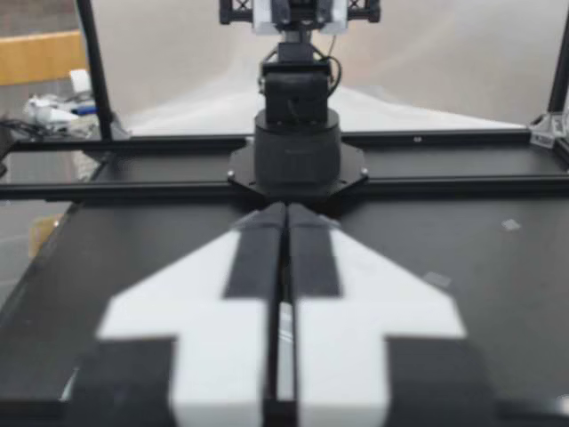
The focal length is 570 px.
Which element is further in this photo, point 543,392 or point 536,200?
point 536,200

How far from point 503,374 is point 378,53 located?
680mm

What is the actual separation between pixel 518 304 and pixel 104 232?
0.474 meters

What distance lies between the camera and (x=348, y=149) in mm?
824

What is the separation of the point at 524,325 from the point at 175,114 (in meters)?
0.668

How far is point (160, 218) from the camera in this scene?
721 millimetres

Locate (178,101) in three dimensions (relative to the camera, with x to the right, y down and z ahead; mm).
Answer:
(-177, -204, 967)

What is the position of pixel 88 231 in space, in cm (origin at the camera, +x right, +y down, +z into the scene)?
(-23.7, 1.3, 69.4)

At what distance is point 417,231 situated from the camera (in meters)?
0.679

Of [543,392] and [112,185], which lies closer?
[543,392]

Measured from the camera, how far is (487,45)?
0.911m

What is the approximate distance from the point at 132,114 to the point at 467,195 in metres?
0.553

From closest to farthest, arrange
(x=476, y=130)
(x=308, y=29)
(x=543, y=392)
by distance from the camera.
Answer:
(x=543, y=392), (x=308, y=29), (x=476, y=130)

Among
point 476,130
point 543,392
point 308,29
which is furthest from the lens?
point 476,130

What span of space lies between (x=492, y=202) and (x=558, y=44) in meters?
0.310

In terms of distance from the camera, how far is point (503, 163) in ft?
2.735

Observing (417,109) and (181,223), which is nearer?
(181,223)

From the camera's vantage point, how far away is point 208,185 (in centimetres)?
77.4

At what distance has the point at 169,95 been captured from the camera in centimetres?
95.7

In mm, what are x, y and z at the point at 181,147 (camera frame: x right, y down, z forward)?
(-161, -120, 914)

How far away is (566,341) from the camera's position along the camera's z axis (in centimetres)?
51.0

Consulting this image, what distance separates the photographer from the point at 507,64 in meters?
0.910

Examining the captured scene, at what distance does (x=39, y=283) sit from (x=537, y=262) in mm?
536
